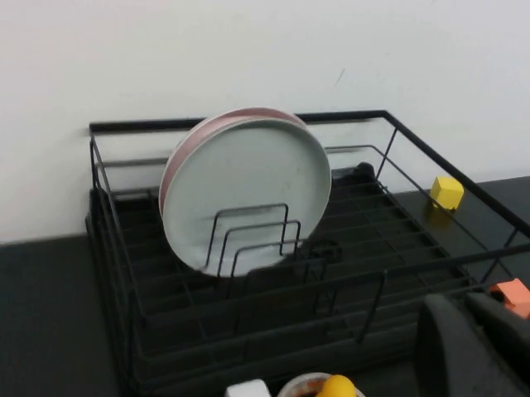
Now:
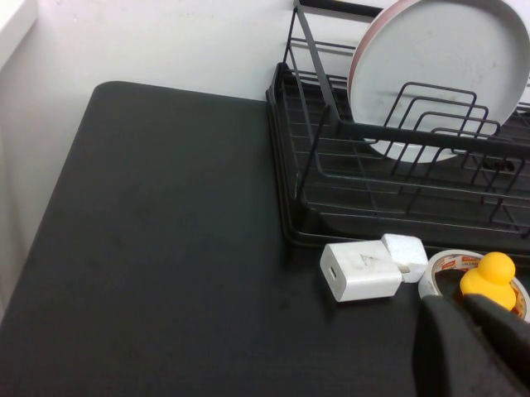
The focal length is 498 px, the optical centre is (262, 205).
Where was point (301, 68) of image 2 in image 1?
[117, 188]
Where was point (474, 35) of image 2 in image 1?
[272, 151]
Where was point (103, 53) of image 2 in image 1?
out of view
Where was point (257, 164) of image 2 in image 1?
[81, 329]
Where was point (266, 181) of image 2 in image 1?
[94, 351]
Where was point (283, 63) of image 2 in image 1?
[95, 190]
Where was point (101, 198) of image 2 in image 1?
out of view
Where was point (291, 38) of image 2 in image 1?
[95, 166]
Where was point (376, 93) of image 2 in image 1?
[193, 220]
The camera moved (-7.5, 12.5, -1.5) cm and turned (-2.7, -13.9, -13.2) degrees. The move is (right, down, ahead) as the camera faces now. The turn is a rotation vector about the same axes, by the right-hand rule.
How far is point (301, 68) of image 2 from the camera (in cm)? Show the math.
Same point in image 1: (117, 188)
Lens distortion: small
Corrected for the turn = (117, 188) rotated by (2.7, 13.9, 13.2) degrees = (250, 148)
Disparity in y = 148 − 68 = 80 px
Pixels from centre = 148 − 205 = -57 px
Depth = (focal length × move down − pixels from centre × move ahead) ÷ disparity = (498 × 12.5 − (-57) × (-1.5)) ÷ 80 = (6225 − 85.5) ÷ 80 = 6139.5 ÷ 80 = 76.7 cm
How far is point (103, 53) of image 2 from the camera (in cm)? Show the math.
Same point in image 1: out of view, so can't triangulate
Depth by eye ≈ 73.1 cm
